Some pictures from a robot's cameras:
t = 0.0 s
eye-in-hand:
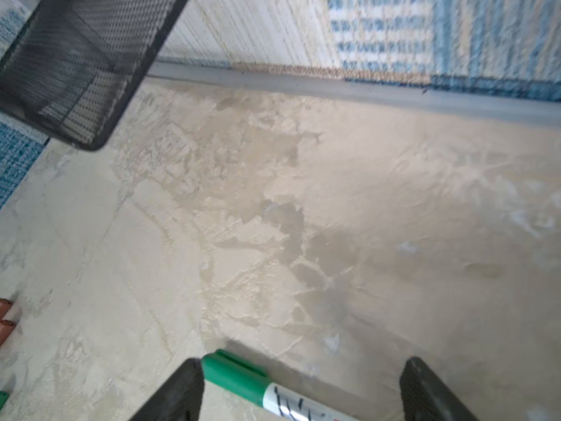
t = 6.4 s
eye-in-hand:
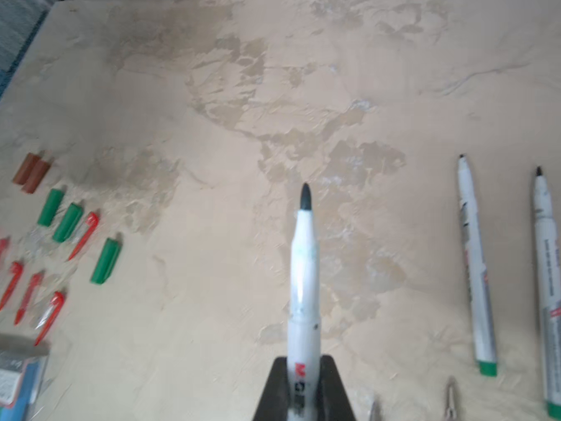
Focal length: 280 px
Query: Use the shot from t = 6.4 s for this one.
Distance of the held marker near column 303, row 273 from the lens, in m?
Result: Approx. 0.093 meters
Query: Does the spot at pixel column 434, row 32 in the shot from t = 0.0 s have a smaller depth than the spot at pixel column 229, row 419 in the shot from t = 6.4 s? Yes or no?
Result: Yes
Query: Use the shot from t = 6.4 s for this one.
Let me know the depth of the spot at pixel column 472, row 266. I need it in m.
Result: Approx. 0.169 meters
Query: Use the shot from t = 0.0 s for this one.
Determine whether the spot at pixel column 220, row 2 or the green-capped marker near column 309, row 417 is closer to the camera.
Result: The green-capped marker near column 309, row 417
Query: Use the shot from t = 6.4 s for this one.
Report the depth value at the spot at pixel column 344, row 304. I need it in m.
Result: Approx. 0.199 meters
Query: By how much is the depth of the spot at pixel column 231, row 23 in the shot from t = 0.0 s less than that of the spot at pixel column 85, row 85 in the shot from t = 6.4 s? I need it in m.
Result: 0.172 meters
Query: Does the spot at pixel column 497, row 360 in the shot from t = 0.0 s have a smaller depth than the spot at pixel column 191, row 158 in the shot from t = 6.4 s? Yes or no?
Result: Yes
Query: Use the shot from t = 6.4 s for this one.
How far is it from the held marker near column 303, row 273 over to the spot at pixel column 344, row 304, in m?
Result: Approx. 0.122 meters
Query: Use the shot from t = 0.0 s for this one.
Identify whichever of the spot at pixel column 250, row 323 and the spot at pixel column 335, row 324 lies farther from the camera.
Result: The spot at pixel column 250, row 323
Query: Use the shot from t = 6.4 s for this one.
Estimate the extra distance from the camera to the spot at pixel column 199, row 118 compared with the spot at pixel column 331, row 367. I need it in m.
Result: Approx. 0.225 meters
